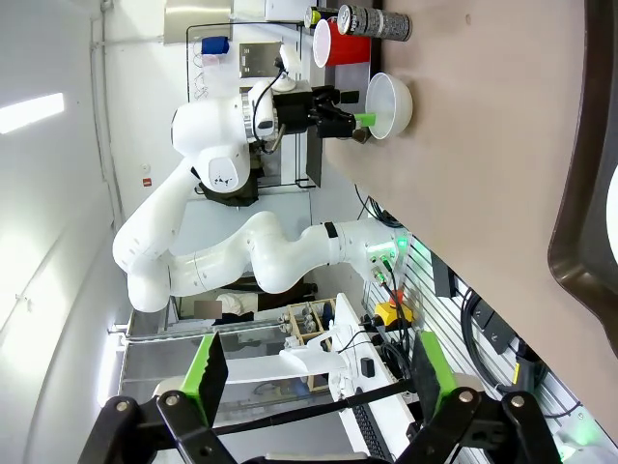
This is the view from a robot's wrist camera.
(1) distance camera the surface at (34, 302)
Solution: Approximately 2.04 metres.
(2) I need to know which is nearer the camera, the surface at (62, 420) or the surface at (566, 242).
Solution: Closer: the surface at (566, 242)
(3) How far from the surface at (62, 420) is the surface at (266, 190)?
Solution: ~3.80 metres
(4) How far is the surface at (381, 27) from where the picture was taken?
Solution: About 0.47 metres.
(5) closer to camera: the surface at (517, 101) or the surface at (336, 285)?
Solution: The surface at (517, 101) is closer.
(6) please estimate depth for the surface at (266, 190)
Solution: It's 4.84 metres away.
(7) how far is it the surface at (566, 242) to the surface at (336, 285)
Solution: That's roughly 3.38 metres.
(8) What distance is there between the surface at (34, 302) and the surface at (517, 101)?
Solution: I'd say 2.99 metres.
